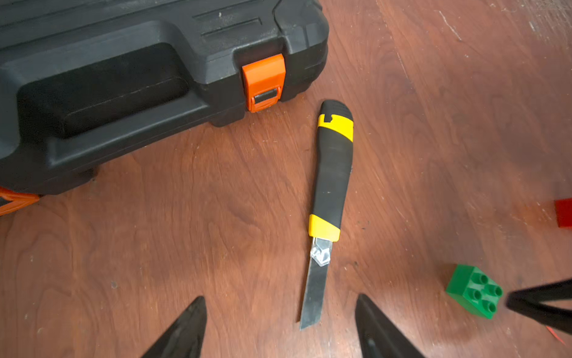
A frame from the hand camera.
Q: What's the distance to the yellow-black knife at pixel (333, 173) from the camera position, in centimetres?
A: Maybe 20.6cm.
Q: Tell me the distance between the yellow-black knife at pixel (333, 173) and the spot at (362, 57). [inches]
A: Close to 6.5in.
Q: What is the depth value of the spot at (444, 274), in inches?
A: Depth: 8.4in.
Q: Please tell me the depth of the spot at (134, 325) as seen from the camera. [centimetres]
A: Depth: 16.9cm.
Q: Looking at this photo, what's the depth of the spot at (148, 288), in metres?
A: About 0.177m from the camera.
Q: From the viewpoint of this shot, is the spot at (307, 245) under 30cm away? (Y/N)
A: Y
